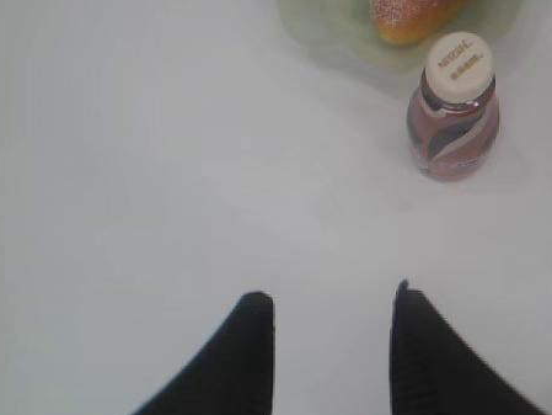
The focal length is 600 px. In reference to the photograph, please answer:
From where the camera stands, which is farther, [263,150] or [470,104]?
[263,150]

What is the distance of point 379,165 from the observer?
0.45m

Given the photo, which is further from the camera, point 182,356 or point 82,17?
point 82,17

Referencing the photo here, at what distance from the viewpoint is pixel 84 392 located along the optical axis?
482mm

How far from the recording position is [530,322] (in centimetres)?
40.6

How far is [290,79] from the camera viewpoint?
0.47 m

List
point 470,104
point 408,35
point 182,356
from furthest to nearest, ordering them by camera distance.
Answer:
point 182,356 > point 408,35 > point 470,104

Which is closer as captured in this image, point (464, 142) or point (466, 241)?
point (464, 142)

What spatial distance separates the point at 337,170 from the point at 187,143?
124 mm

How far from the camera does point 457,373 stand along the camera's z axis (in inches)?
3.41

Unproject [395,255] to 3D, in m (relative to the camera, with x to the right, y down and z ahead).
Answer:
(0.086, 0.035, 0.434)

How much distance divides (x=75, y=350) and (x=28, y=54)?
25.3cm

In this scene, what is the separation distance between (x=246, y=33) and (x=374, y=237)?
0.640ft

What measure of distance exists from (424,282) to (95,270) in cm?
25.6

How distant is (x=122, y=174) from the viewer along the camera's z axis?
0.50 m

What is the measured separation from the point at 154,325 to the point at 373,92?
24.3cm

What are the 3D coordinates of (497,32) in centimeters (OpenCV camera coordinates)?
(15.2, -12.0, 40.3)

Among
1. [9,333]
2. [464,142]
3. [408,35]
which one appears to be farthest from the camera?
[9,333]

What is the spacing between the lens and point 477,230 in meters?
0.42

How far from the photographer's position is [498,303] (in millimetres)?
412

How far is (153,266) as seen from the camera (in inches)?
18.95

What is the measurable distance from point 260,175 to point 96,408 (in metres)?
0.21

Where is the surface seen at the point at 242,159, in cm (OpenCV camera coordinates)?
(-2.6, -3.8, 47.4)
